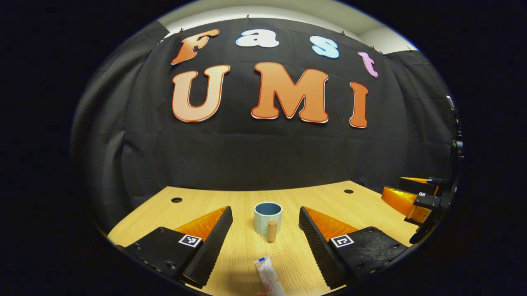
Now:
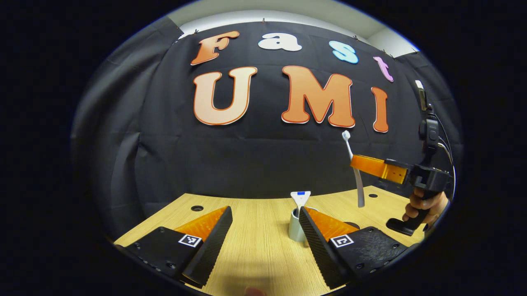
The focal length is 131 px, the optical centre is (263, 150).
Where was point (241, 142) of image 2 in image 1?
[214, 137]
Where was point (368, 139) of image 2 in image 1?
[343, 134]
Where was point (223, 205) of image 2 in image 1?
[198, 197]
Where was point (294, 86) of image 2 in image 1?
[265, 83]
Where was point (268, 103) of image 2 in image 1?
[239, 99]
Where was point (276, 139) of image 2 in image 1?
[246, 133]
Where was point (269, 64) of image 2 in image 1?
[244, 62]
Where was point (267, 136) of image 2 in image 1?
[238, 130]
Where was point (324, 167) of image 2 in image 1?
[296, 161]
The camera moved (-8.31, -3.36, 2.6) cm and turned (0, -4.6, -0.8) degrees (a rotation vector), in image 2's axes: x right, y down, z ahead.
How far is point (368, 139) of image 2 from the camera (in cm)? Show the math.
Same point in image 1: (343, 134)
Lens distortion: too large to triangulate
Depth by eye ~ 53.9 cm
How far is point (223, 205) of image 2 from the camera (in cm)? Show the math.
Same point in image 1: (198, 197)
Lens distortion: too large to triangulate
Depth by eye ~ 53.4 cm
